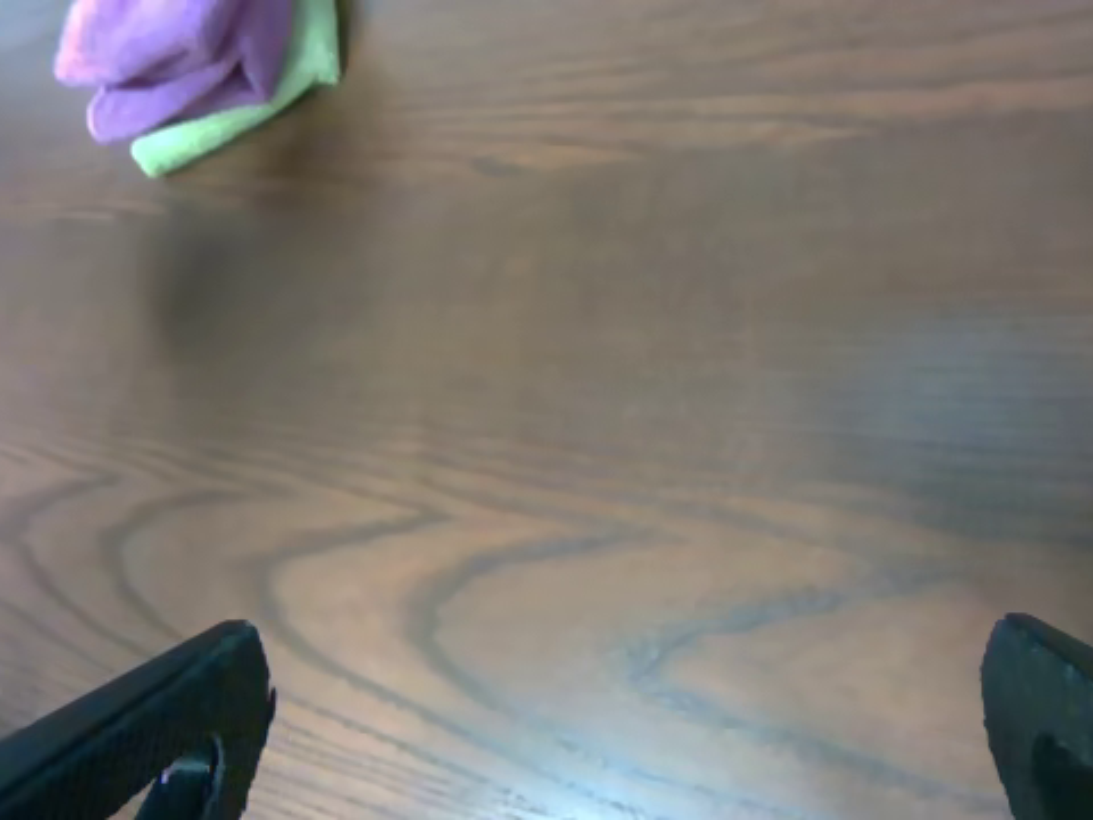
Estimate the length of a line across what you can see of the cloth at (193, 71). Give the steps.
Real size ≈ 13.2 cm
Edge pixels: (55, 71), (278, 71)
Size in pixels = 278 - 55 = 223 px
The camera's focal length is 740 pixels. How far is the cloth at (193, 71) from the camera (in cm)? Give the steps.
Distance from the camera = focal length × real size / size in pixels = 740 × 13.2 / 223 = 43.8 cm
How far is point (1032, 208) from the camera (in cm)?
27.1
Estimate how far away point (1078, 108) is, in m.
0.28
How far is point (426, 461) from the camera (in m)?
0.33
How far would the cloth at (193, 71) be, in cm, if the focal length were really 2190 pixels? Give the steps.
Distance from the camera = focal length × real size / size in pixels = 2190 × 13.2 / 223 = 129.6 cm
